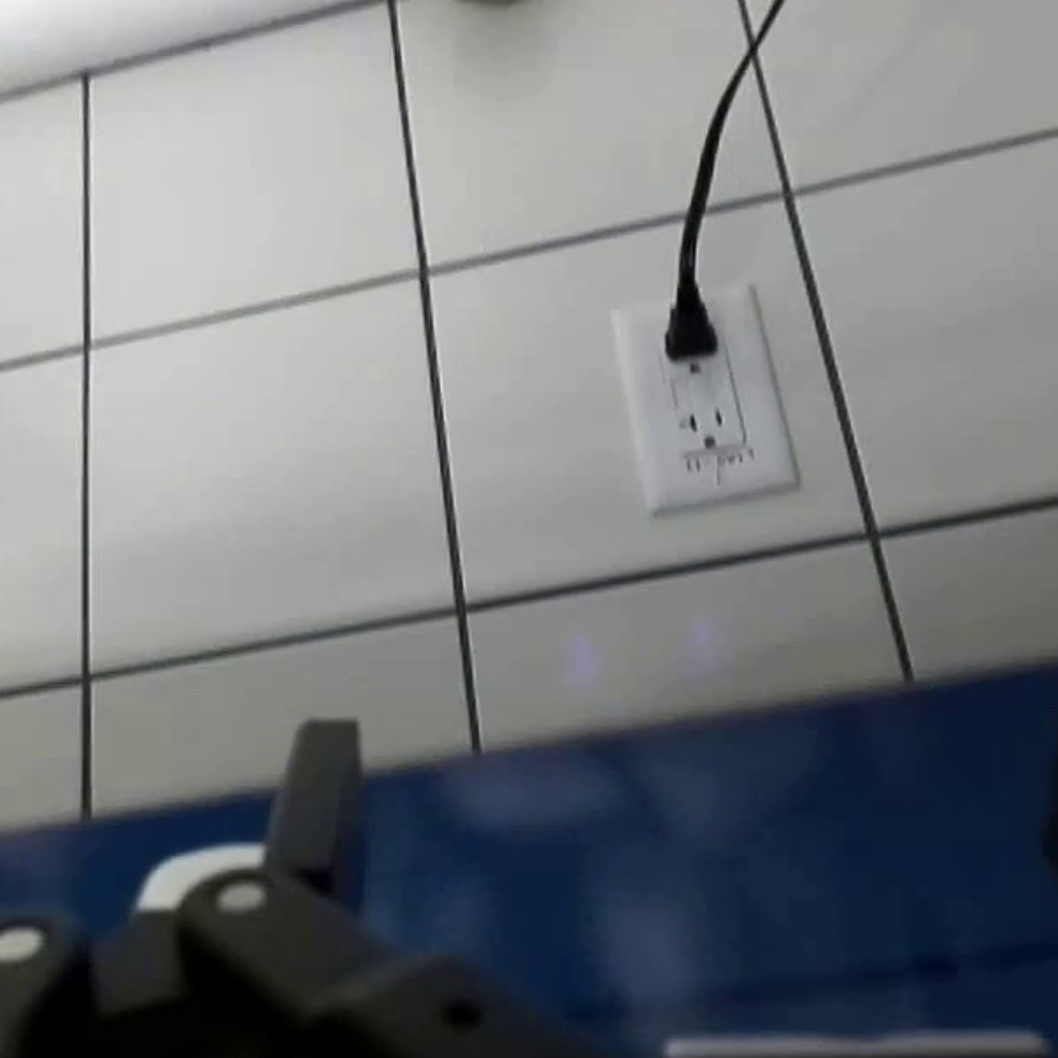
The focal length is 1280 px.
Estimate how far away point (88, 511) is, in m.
0.707
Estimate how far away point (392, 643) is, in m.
0.643
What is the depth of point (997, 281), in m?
0.642
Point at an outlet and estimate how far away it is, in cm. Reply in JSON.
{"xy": [707, 406], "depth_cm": 65.0}
